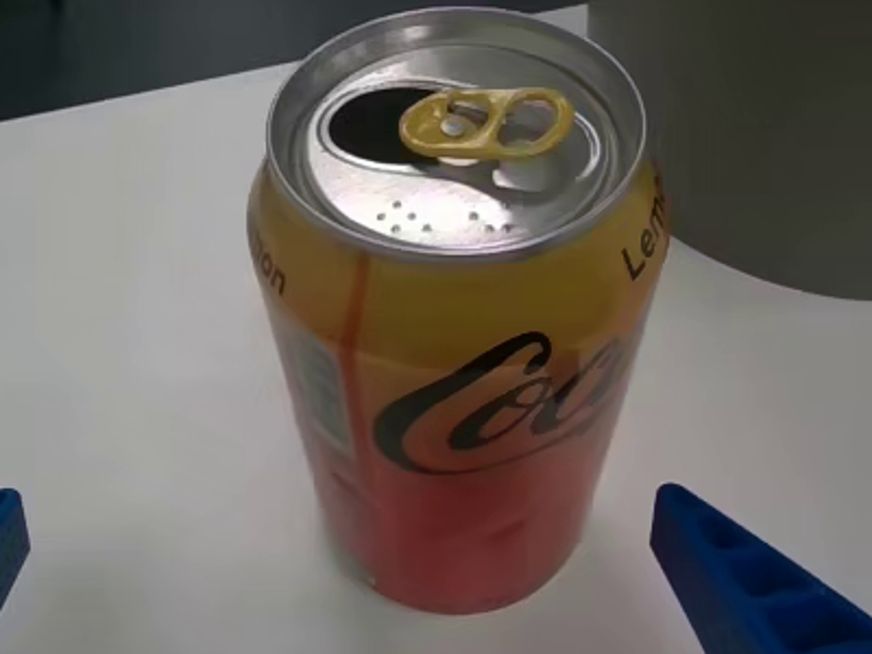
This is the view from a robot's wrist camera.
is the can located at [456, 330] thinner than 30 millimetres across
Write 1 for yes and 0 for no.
0
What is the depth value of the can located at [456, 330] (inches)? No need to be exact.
4
